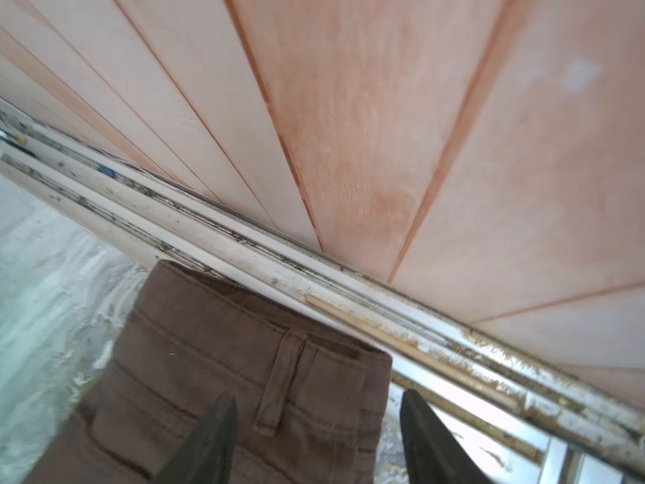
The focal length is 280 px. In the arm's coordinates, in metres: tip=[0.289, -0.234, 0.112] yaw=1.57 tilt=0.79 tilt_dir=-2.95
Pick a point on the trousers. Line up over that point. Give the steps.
Trousers: at (208, 339)
Going straight down, the gripper lands at: (335, 381)
Error right in the image ≈ -0.074 m
Error up in the image ≈ 0.022 m
Image right, in the arm's axes = (cos(yaw), sin(yaw)) = (cos(1.57), sin(1.57)) = (0.001, 1.000)
Image up, in the arm's axes = (-sin(yaw), cos(yaw)) = (-1.000, 0.001)
Move = error right × image right + error up × image up = -0.074 × (0.001, 1.000) + 0.022 × (-1.000, 0.001) = (-0.022, -0.074) m
Target = tip + move = (0.289, -0.234) + (-0.022, -0.074) = (0.267, -0.308) m
Length of the move = √((-0.022)² + (-0.074)²) = 0.077 m
Already lined up (within 0.02 m)? 0.077 ≥ 0.02, so no
